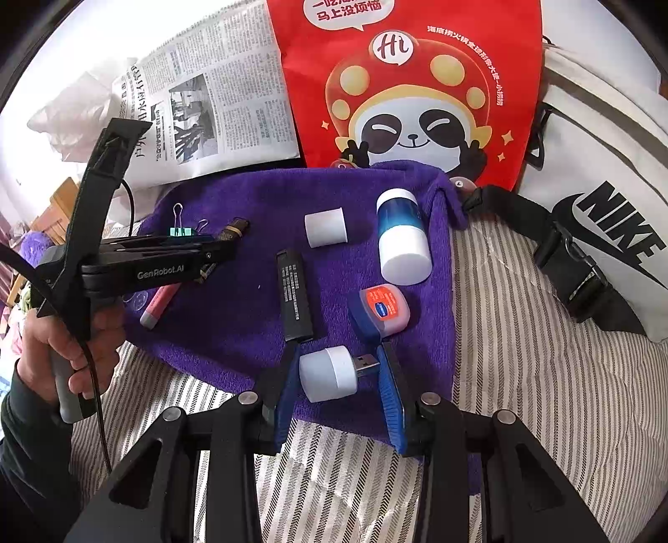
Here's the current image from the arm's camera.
If someone said the blue-and-white bottle at (403, 242) is farther from the camera than the white USB night light, would they be wrong or right?
A: right
B: wrong
-> A
Which is safer from a crop that removes the top part of the photo, the white cap at (326, 228) or the white USB night light?
A: the white cap
B: the white USB night light
-> B
